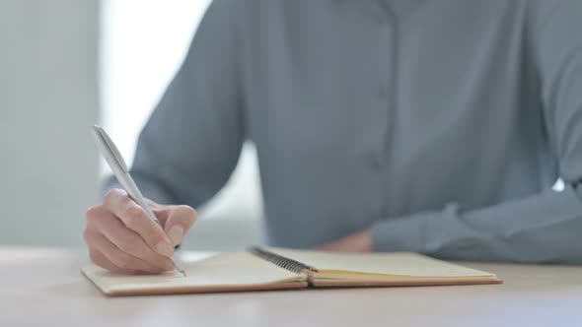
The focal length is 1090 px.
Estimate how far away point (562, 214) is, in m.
0.979
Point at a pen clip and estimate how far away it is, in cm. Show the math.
Location: (111, 148)
Edges: (96, 125), (127, 171)
Span in the image = sqrt((127 - 96)^2 + (171 - 125)^2) = 55 px
Physical span: about 4.1 cm
Depth = focal length * physical span / span in the image = 1090 * 4.1 / 55 = 81.3 cm
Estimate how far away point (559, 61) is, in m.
1.074
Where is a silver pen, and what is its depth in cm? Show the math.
Location: (124, 176)
Edges: (95, 125), (183, 275)
Span in the image = sqrt((183 - 95)^2 + (275 - 125)^2) = 174 px
Physical span: about 12.7 cm
Depth = focal length * physical span / span in the image = 1090 * 12.7 / 174 = 79.6 cm
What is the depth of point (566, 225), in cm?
97.1
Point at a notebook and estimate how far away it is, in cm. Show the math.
Location: (292, 274)
Edges: (88, 277), (493, 274)
Span in the image = sqrt((493 - 88)^2 + (277 - 274)^2) = 405 px
Physical span: about 29.8 cm
Depth = focal length * physical span / span in the image = 1090 * 29.8 / 405 = 80.2 cm
